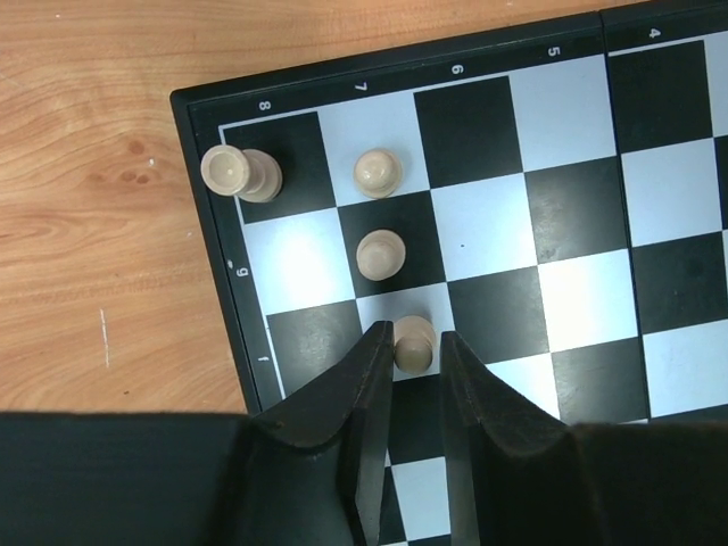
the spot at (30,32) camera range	18.3 centimetres
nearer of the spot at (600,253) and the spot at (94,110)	the spot at (600,253)
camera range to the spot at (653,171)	15.4 centimetres
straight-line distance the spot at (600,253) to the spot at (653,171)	3.2 centimetres
